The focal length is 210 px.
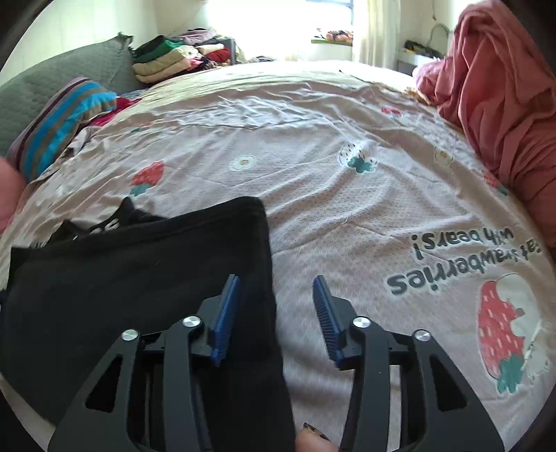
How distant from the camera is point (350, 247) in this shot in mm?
167

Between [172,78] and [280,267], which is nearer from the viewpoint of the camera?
[280,267]

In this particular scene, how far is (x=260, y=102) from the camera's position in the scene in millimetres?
407

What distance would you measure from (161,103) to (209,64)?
1.189 metres

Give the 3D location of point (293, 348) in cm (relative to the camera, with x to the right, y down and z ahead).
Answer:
(1.1, 7.5, 11.9)

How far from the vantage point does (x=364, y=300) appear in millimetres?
137

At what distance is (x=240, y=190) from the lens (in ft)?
0.748

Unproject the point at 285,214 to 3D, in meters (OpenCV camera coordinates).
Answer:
(0.008, -0.013, 0.197)

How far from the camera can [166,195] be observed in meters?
0.233

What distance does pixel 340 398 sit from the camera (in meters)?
0.092

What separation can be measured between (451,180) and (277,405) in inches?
12.27

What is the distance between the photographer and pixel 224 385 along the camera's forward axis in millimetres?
94

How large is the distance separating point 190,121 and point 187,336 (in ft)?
1.403

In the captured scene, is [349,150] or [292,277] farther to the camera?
[349,150]

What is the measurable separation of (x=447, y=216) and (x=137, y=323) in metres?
0.302

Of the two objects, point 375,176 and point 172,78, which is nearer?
point 375,176

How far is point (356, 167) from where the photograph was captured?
0.235 meters

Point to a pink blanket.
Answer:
(503,87)
